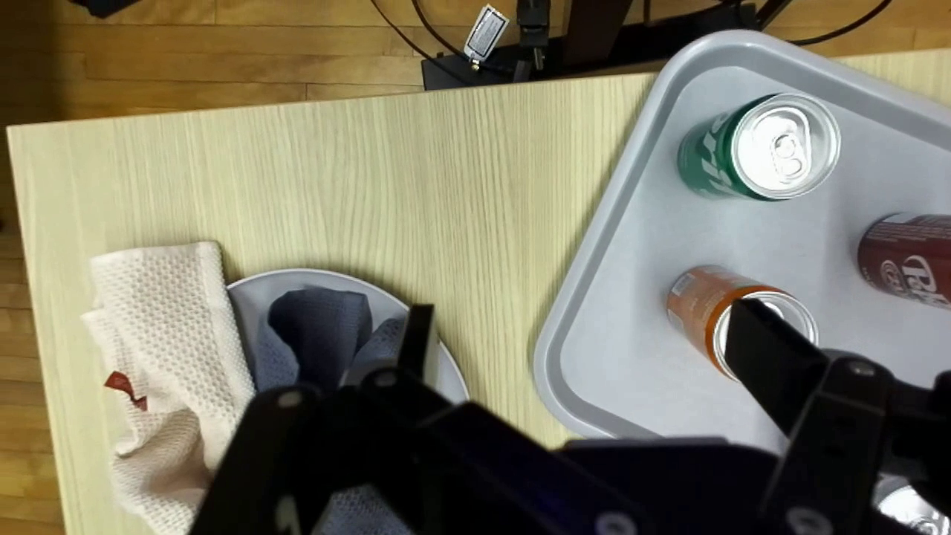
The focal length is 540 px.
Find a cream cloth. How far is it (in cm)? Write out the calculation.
Pixel: (160, 322)
Edge pixels: (117, 399), (249, 374)
Size in pixels = √((249 - 117)² + (399 - 374)²) = 134 px
Real size ≈ 10.4 cm
Depth = focal length · real size / size in pixels = 540 · 10.4 / 134 = 41.9 cm
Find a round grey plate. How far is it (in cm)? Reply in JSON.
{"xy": [255, 290], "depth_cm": 42.4}
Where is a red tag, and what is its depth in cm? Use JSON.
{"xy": [117, 381], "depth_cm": 39.8}
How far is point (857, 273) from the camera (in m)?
0.382
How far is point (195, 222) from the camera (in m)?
0.434
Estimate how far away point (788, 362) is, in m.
0.127
